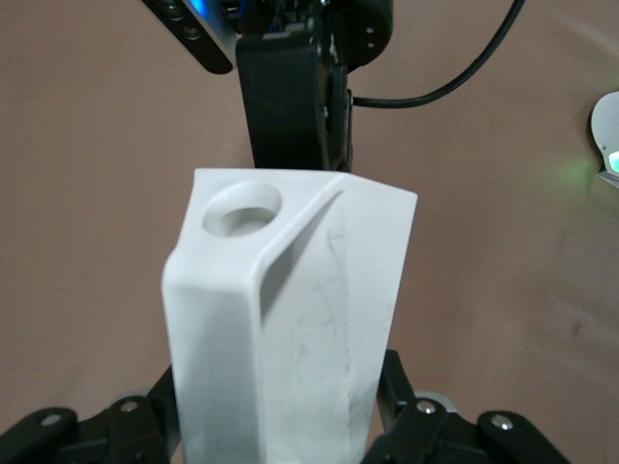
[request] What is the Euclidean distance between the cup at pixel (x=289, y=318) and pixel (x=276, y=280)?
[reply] Approx. 1.6 cm.
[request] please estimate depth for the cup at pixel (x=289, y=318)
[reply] Approx. 12.5 cm.
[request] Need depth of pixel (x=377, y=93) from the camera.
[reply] Approx. 61.0 cm.
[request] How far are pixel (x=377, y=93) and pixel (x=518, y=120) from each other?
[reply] Approx. 25.9 cm.
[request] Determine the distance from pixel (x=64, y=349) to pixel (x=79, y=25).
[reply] Approx. 44.8 cm.
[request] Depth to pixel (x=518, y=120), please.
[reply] Approx. 65.3 cm.
